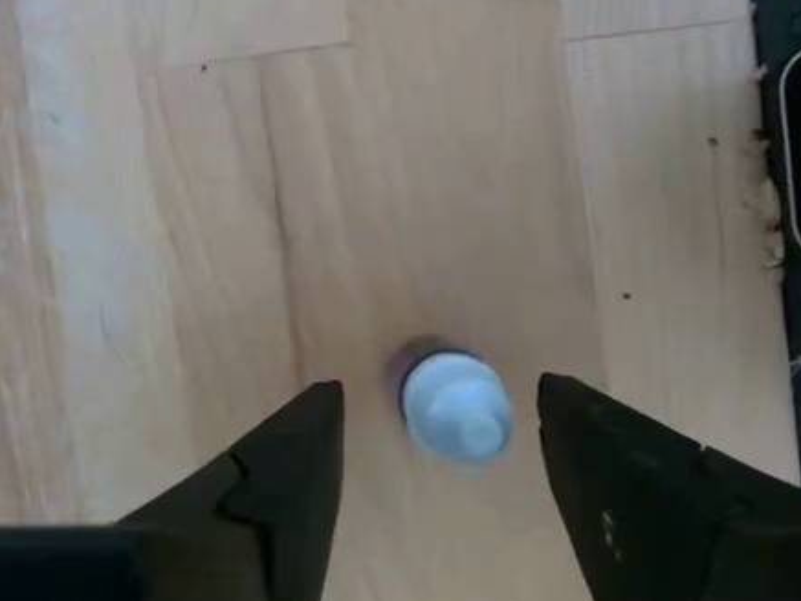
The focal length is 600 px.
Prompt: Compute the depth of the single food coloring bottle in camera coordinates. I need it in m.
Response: 0.093 m

